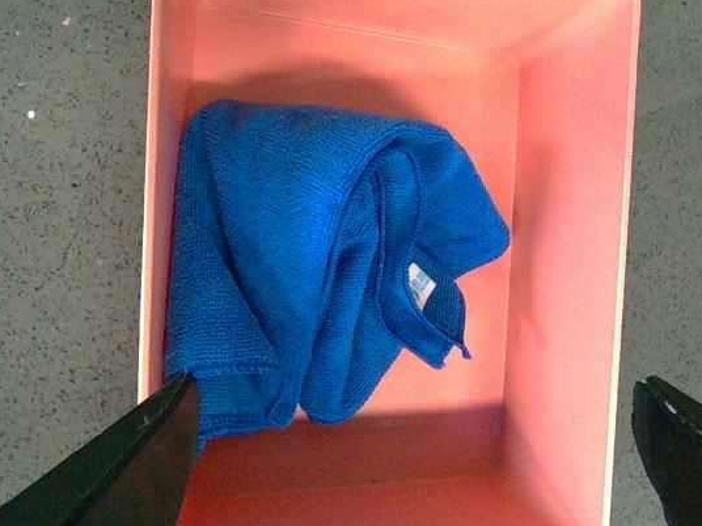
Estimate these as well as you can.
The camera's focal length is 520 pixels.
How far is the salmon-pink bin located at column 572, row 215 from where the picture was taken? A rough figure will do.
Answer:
12 inches
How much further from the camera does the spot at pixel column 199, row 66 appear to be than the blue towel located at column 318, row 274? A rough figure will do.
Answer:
2 inches
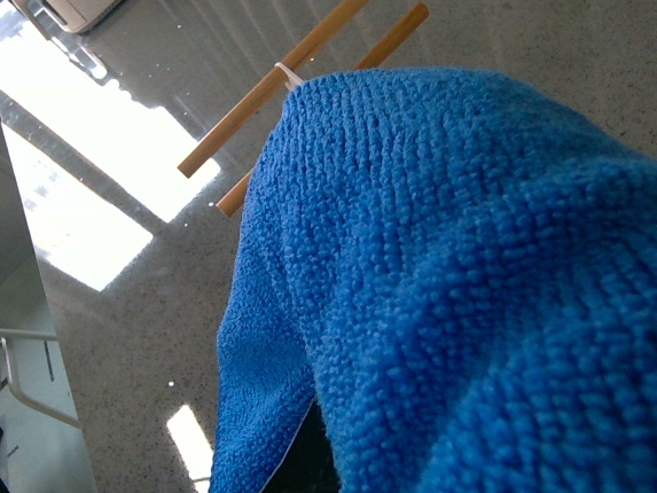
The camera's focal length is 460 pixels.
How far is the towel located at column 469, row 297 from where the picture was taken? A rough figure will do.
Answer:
2 inches
